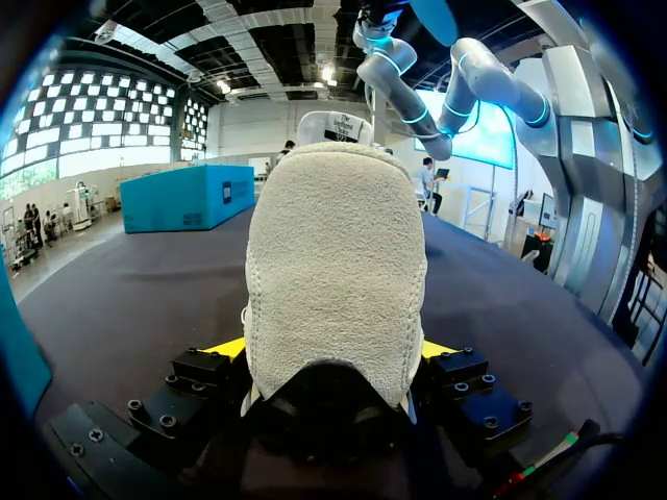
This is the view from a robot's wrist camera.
Say the depth of the point at (504, 148). Say it as you would aloud. One hundred forty centimetres
in the picture how much farther away the point at (428, 190) is than the point at (401, 355)
Say it as you would aloud. Three hundred thirty-seven centimetres
What distance separates the point at (342, 240) from the camera? Say it as you would aloud. Seven centimetres
How much distance separates the camera from the point at (429, 273)? Say it as you would aloud. Twenty-seven centimetres
